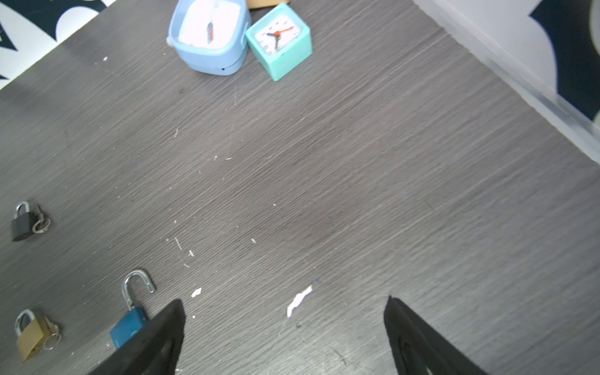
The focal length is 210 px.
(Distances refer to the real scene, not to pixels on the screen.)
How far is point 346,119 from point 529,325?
224mm

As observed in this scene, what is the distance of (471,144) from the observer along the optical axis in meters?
0.202

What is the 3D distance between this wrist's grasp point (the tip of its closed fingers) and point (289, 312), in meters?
0.127

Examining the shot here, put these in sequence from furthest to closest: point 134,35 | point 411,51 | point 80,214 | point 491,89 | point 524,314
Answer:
point 134,35 > point 80,214 > point 411,51 > point 491,89 > point 524,314

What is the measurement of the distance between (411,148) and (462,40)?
13.0 cm

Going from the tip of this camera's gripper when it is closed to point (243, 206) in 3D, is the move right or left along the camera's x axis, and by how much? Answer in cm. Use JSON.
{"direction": "left", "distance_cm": 4.8}

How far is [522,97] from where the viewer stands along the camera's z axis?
201mm

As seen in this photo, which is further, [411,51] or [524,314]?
[411,51]

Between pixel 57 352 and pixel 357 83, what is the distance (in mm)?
465

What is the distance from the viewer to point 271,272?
21.7 cm

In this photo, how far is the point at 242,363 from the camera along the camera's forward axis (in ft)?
0.670

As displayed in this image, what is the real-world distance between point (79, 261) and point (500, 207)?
1.550 ft

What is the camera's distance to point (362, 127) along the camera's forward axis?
229mm

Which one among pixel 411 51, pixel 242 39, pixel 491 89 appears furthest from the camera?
pixel 242 39

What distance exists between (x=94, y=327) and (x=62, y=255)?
10.6cm

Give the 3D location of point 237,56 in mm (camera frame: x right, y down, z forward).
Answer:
(-61, -156, 264)

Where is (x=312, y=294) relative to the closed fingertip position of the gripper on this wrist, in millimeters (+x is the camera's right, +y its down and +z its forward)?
(26, 45, 109)

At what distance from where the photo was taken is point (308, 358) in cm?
19.3

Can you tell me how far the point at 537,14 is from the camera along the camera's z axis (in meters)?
0.217

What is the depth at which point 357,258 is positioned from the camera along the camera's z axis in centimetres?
20.2

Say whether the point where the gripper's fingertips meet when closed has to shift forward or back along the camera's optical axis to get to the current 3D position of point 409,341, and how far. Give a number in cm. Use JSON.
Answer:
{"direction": "back", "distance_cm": 1.8}

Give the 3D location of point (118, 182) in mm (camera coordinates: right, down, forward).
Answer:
(-228, -9, 287)

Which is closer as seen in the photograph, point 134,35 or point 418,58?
point 418,58

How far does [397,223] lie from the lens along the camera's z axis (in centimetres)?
20.1

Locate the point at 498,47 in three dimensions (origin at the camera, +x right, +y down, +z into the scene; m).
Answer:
(0.238, -0.149, 0.236)

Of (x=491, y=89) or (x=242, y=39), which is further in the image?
(x=242, y=39)

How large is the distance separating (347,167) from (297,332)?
0.161 m
